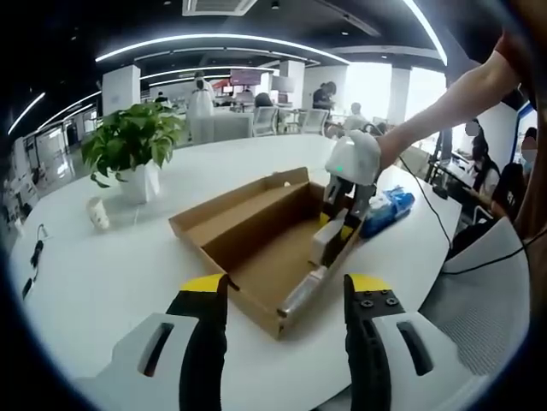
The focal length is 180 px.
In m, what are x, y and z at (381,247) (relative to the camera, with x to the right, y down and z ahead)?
(0.232, 0.113, 0.363)

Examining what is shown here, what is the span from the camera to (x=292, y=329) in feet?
0.707

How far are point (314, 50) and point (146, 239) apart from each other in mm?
5668

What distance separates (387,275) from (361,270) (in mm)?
61

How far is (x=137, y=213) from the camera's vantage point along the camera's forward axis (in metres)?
0.405

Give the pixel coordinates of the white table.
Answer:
[102,282]

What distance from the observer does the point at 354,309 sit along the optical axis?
7.1cm

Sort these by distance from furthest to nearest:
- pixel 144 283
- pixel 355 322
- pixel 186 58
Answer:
1. pixel 186 58
2. pixel 144 283
3. pixel 355 322

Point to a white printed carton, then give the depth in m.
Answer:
[329, 240], 0.288 m

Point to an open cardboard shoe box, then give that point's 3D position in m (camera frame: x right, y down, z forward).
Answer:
[256,247], at (-0.048, 0.095, 0.344)

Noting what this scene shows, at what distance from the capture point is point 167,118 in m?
0.445

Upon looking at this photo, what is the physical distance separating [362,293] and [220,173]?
642 mm

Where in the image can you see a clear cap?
(303,295)

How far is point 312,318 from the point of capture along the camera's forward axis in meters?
0.231

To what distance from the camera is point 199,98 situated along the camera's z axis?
2.103 meters

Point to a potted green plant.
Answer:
(127, 150)

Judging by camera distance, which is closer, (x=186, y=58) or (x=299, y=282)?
(x=299, y=282)

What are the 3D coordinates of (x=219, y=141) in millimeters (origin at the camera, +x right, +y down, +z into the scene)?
(-430, -396, 1160)

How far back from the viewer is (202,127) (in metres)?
1.065

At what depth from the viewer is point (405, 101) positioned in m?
3.448

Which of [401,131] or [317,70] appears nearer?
[401,131]

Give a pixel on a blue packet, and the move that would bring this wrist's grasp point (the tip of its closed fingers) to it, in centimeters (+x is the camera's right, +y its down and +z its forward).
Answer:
(385, 209), offset (25.9, -2.5, 27.1)

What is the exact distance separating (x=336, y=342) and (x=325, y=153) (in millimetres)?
887
